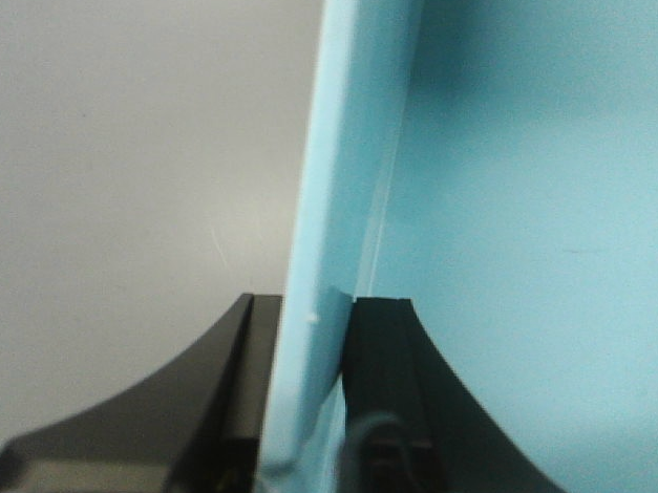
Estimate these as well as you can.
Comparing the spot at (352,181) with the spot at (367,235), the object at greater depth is the spot at (367,235).
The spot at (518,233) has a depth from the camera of 0.21 metres.
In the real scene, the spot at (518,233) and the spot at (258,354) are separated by 0.14 metres, point to point.
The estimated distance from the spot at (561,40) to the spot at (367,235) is 0.10 metres.
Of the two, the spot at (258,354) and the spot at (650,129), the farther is the spot at (650,129).
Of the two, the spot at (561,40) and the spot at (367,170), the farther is the spot at (561,40).
